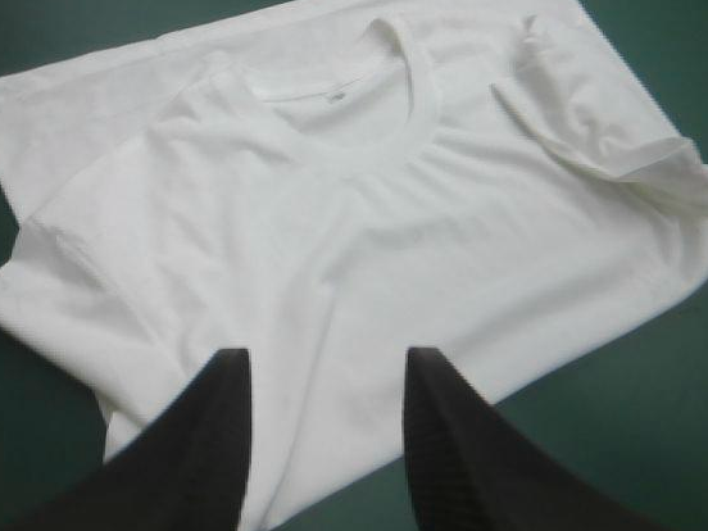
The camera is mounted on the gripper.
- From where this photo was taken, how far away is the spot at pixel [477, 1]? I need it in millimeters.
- Roughly 568 mm from the viewpoint.
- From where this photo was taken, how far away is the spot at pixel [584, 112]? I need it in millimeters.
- Roughly 541 mm from the viewpoint.
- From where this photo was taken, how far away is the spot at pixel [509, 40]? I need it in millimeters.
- Roughly 558 mm from the viewpoint.
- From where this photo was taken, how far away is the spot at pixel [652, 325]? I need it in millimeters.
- Roughly 483 mm from the viewpoint.
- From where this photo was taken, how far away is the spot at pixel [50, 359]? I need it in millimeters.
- Roughly 370 mm from the viewpoint.
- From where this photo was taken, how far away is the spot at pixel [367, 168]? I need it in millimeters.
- Roughly 479 mm from the viewpoint.
